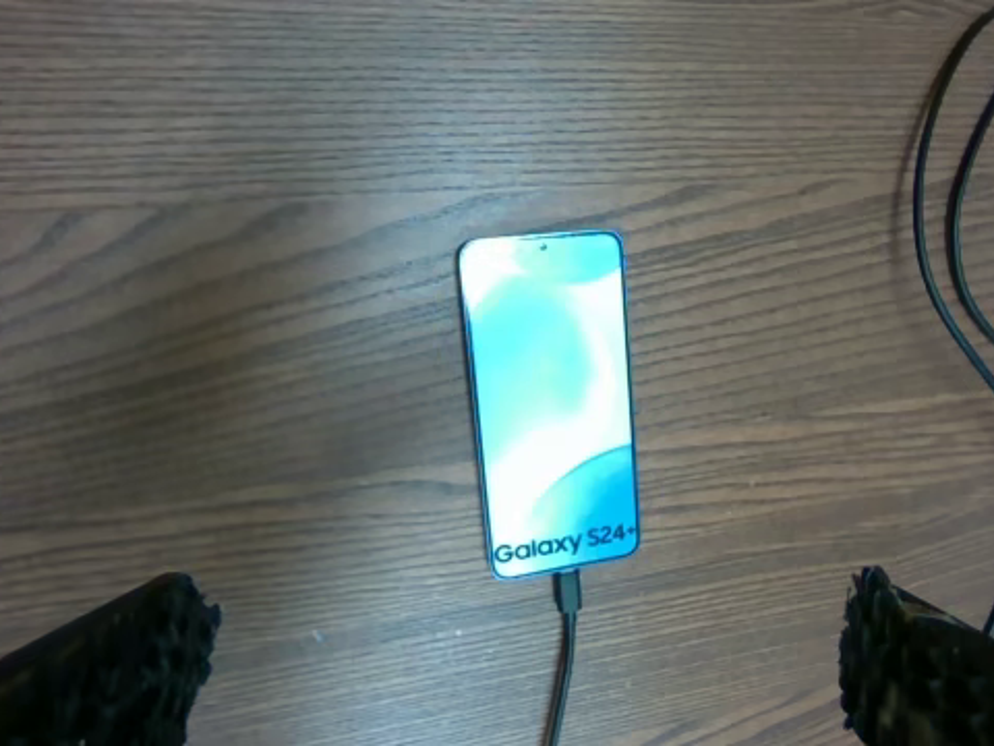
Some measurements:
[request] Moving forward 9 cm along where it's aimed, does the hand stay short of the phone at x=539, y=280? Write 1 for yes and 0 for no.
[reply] 1
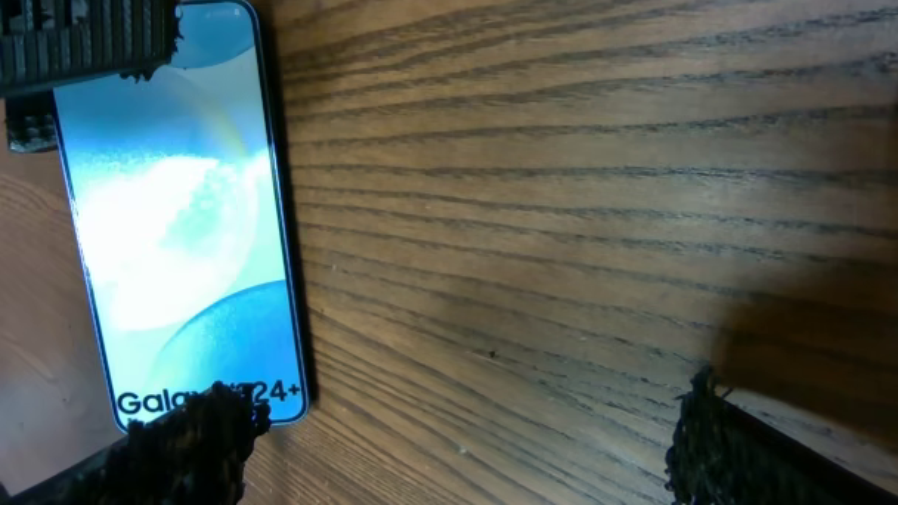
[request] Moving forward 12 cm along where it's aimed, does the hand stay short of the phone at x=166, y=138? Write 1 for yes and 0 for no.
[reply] 0
